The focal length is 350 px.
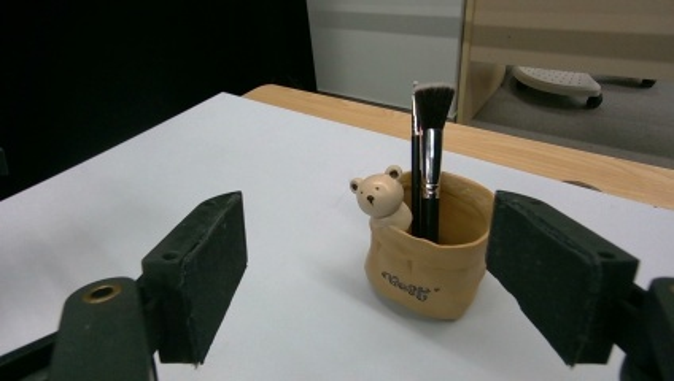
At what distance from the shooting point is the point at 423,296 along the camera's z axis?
217 millimetres

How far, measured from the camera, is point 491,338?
8.70 inches

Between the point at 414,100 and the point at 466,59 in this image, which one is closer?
the point at 414,100

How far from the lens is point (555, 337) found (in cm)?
7.3

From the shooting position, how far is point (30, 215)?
39.3 cm

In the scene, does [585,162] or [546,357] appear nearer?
[546,357]

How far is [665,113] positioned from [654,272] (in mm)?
1726

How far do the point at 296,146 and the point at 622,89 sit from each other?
192.5 cm

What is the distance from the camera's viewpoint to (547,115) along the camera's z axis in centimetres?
156.8

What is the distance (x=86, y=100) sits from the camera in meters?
1.085

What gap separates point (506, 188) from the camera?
0.329m

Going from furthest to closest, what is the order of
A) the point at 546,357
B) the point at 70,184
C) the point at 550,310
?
the point at 70,184 → the point at 546,357 → the point at 550,310

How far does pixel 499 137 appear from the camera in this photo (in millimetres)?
430

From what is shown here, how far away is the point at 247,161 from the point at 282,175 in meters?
0.062

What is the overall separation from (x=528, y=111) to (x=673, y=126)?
1.705 ft

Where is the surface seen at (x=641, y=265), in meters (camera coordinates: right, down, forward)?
(0.220, 0.055, 0.248)

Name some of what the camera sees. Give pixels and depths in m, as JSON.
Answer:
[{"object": "tan pot", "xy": [429, 262], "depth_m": 0.197}]

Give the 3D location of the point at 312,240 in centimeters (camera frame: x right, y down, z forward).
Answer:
(-2.1, 4.5, 30.9)
